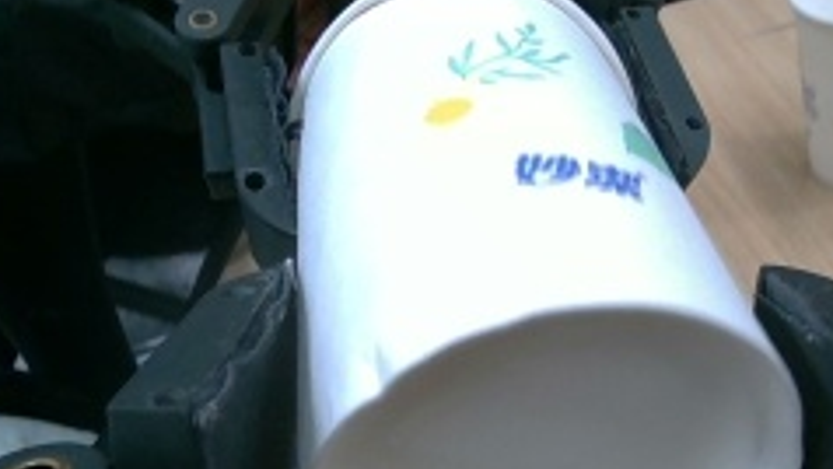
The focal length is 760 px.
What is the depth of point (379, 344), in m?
0.074
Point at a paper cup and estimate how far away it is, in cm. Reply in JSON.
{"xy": [551, 404], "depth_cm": 7.6}
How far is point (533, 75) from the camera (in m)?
0.096
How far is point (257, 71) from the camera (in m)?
0.156
